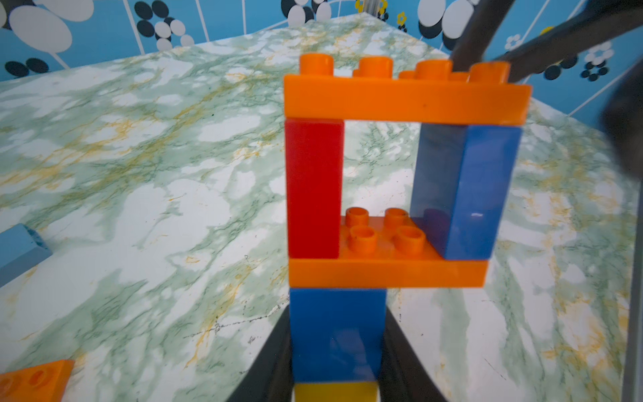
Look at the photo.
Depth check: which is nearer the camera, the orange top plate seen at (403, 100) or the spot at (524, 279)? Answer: The orange top plate seen at (403, 100)
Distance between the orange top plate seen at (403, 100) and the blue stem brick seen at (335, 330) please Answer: Around 7.0 centimeters
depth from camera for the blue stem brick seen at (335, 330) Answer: Around 7.6 centimeters
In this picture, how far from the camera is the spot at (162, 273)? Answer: Around 19.3 centimeters
